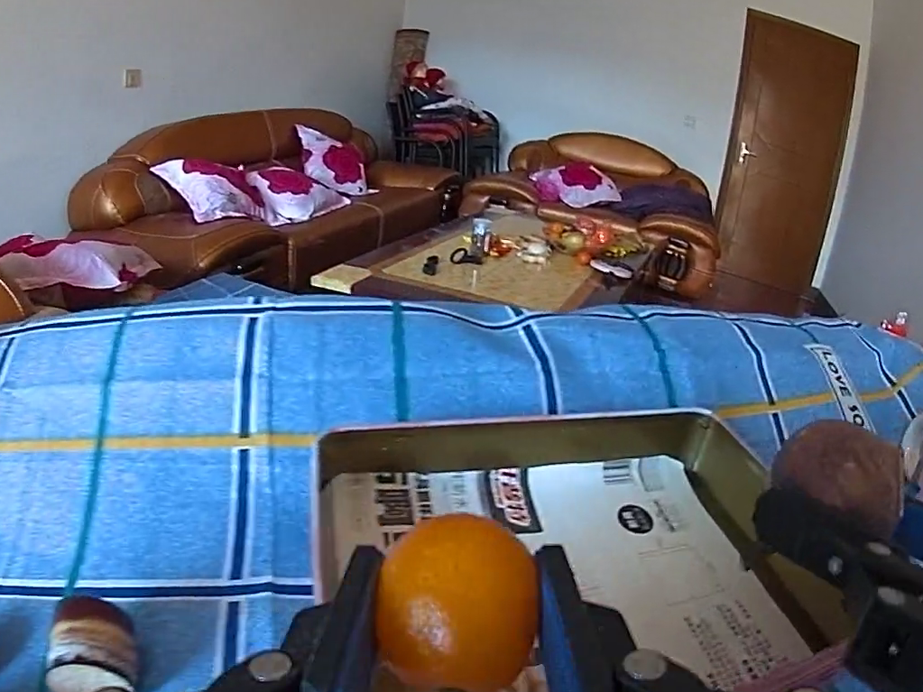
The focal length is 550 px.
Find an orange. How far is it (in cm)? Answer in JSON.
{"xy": [456, 609], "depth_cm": 9.5}
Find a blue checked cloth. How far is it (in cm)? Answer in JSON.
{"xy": [115, 454], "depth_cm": 23.5}
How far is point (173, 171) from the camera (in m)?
1.849
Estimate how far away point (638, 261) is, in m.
1.941
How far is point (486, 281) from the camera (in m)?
1.526
